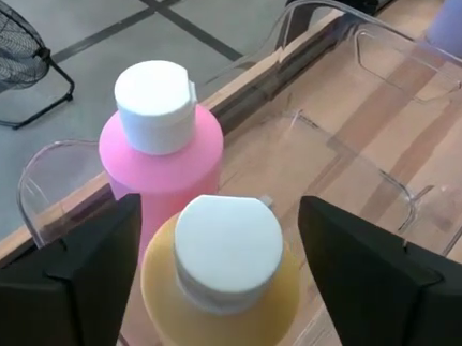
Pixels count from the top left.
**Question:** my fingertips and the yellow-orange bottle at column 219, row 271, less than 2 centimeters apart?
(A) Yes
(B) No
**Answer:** (B) No

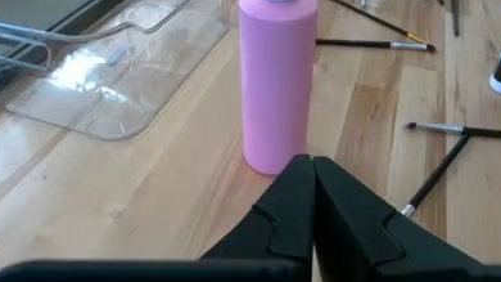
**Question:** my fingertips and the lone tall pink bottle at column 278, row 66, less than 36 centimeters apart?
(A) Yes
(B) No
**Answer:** (A) Yes

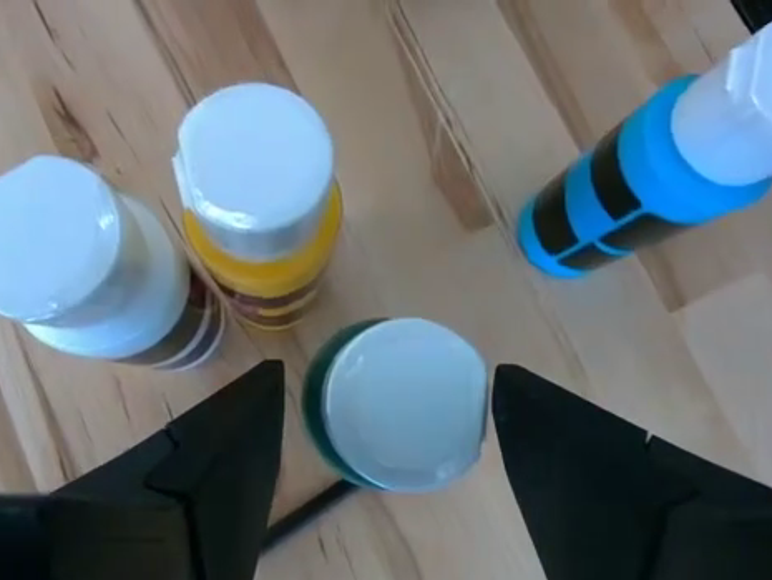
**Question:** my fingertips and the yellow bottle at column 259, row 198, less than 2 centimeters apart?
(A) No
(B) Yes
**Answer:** (A) No

